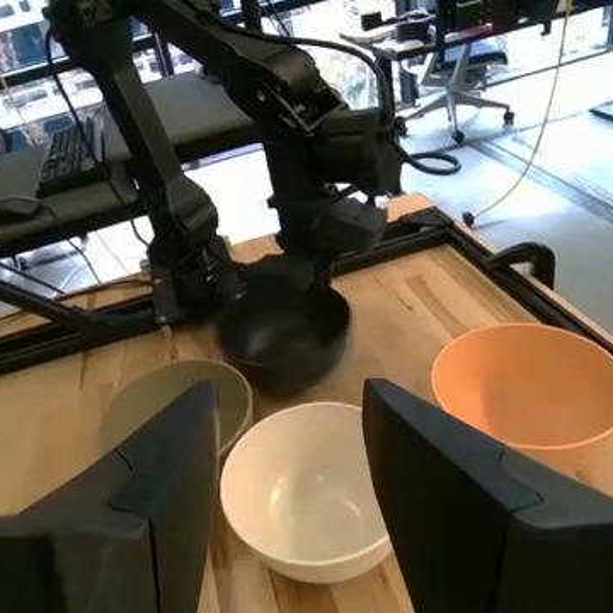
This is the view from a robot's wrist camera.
- Own-frame vertical gripper shift toward the white bowl at pixel x=297, y=492: down
- the white bowl at pixel x=297, y=492 along-axis offset from the jaw tips (centimeters): 29.4
